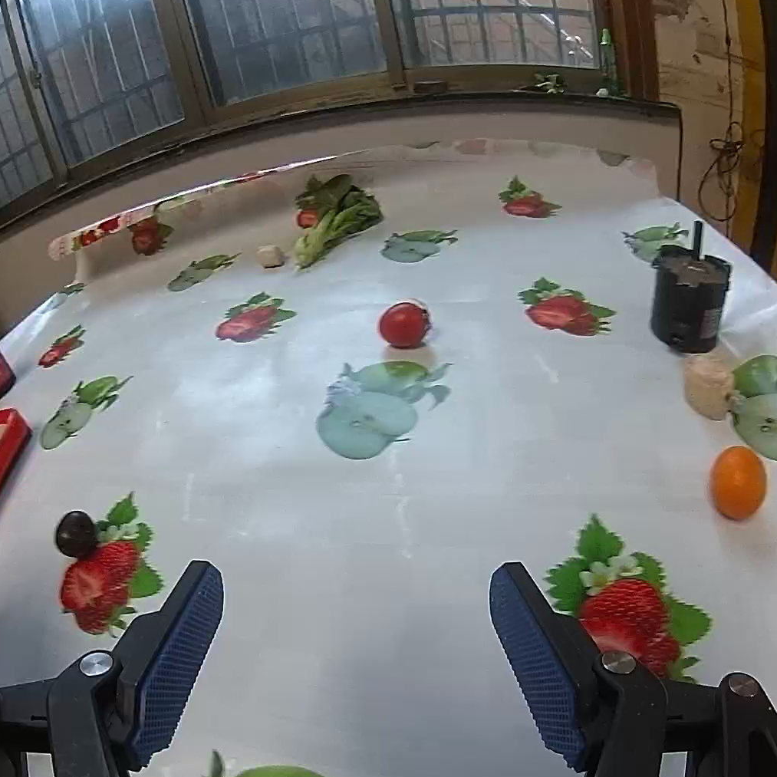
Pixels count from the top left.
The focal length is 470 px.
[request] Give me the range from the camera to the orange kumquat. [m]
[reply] 0.171 m
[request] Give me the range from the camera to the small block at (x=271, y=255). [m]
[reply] 0.481 m
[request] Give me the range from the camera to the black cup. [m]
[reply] 0.253 m
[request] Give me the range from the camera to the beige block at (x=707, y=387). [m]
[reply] 0.223 m
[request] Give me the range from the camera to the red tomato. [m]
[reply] 0.318 m
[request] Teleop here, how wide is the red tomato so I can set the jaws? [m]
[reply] 0.038 m
